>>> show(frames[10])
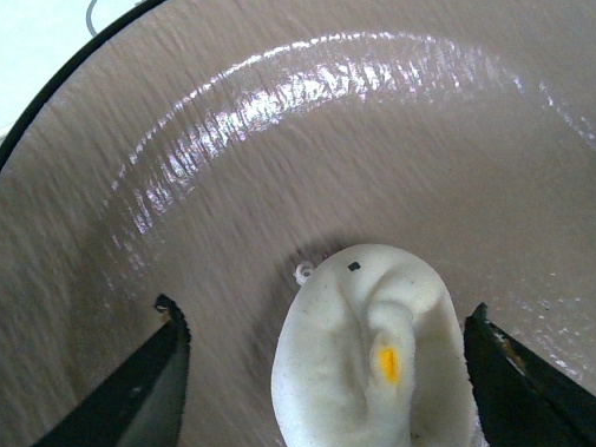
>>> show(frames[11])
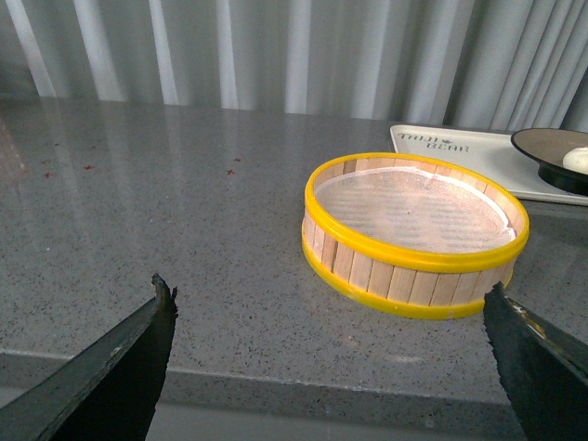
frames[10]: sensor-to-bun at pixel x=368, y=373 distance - 10.2 cm.
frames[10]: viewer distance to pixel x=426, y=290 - 11.1 cm.
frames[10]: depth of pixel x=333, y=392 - 10.1 cm.
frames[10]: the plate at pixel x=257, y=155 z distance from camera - 14.5 cm.
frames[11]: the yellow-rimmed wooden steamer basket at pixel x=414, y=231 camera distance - 39.0 cm.
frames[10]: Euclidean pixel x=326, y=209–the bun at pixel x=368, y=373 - 5.5 cm.
